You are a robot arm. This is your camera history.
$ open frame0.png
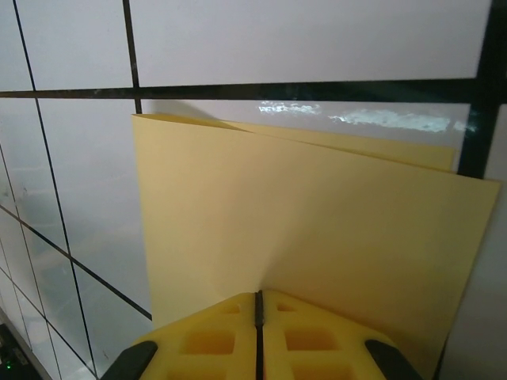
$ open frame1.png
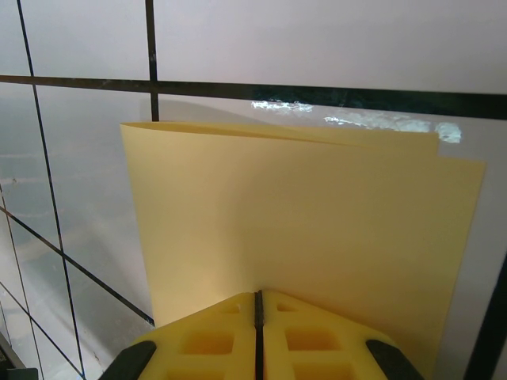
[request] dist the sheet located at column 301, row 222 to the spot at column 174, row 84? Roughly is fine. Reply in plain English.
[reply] They're about 6 cm apart.
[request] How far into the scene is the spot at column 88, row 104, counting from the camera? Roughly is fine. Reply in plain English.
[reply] That's 13 cm.
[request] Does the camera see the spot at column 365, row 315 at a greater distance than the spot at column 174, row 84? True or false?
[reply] false
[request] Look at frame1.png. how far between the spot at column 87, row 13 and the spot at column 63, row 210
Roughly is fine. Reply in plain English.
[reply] 10 cm
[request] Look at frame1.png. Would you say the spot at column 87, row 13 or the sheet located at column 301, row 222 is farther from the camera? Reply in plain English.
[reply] The spot at column 87, row 13 is further.
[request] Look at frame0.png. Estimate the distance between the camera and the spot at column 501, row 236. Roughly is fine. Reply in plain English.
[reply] Estimated at 5 cm.
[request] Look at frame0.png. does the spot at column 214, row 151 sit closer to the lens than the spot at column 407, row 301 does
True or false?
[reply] false
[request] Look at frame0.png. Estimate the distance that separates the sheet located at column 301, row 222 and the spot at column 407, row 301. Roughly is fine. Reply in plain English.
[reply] 3 cm
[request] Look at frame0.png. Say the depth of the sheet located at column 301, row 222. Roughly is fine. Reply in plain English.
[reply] Around 8 cm.
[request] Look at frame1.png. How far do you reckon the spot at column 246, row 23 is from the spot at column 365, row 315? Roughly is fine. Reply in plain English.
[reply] approx 8 cm
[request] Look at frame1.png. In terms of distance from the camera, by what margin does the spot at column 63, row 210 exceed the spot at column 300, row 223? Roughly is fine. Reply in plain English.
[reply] 9 cm farther.
